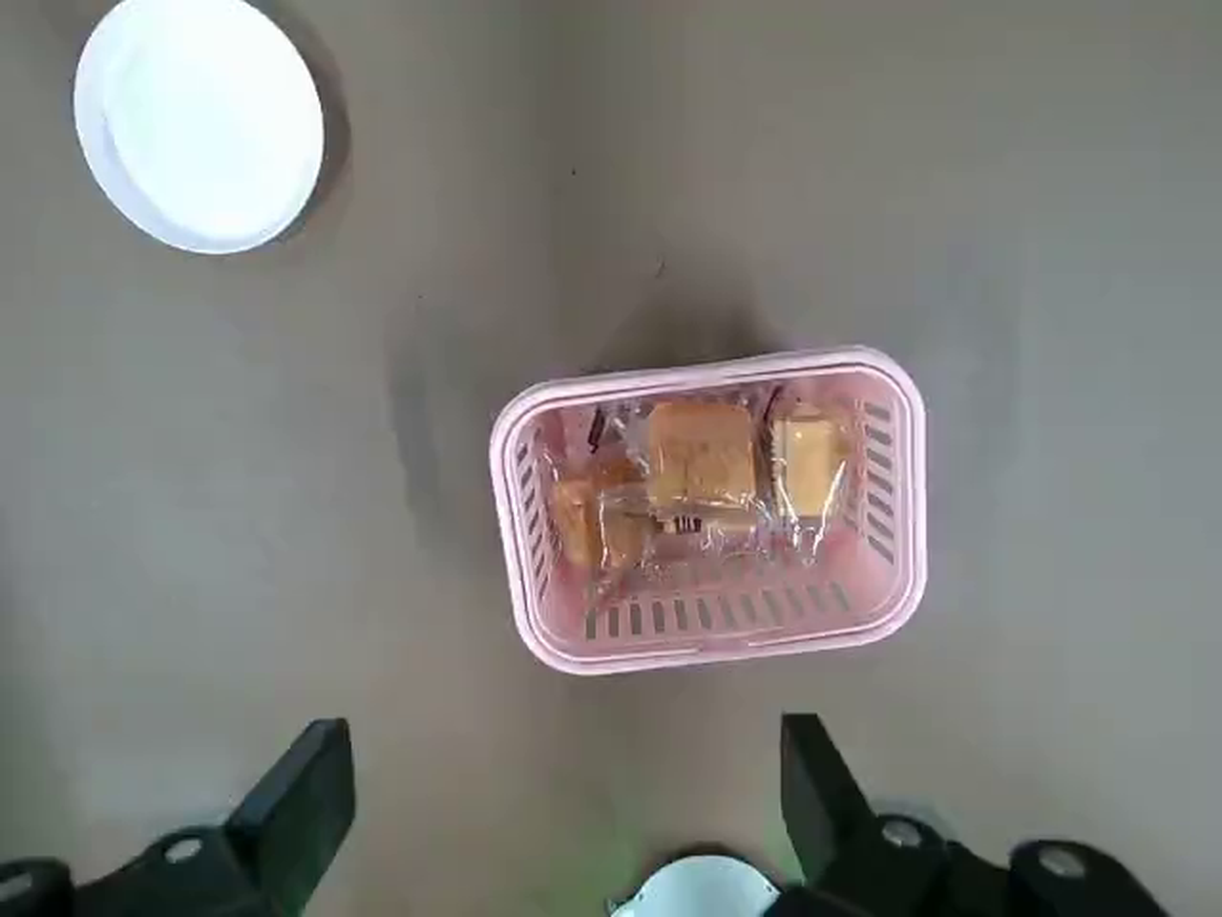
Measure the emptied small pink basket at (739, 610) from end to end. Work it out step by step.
Physical size ≈ 27.4 cm
Endpoints: (502, 535), (925, 488)
Apparent size = √((925 − 502)² + (535 − 488)²) = 426 px
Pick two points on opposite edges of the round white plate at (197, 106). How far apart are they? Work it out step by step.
Physical size ≈ 18.3 cm
Endpoints: (77, 127), (321, 127)
Apparent size = 321 − 77 = 244 px
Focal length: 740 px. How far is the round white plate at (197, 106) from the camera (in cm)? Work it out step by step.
Depth = focal length × physical size / apparent size = 740 × 18.3 / 244 = 55.5 cm
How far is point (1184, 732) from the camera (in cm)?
67.1
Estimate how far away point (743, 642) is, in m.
0.50
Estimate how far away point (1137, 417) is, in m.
0.60
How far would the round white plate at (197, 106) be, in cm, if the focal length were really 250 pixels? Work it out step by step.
Depth = focal length × physical size / apparent size = 250 × 18.3 / 244 = 18.8 cm
